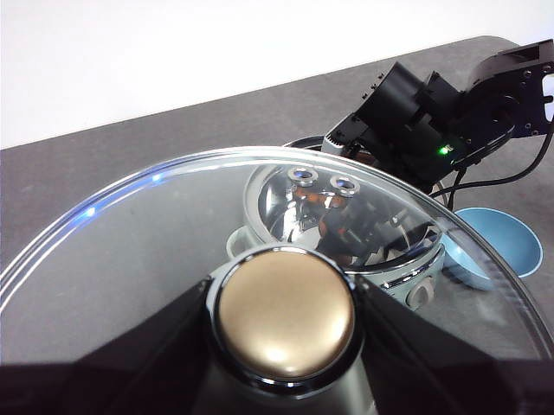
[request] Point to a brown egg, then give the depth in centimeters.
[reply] I'd need a view that shows the brown egg, and this one doesn't.
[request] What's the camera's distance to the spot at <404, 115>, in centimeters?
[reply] About 34.3cm from the camera.
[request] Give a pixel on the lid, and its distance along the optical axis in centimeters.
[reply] <260, 260>, 11.5cm
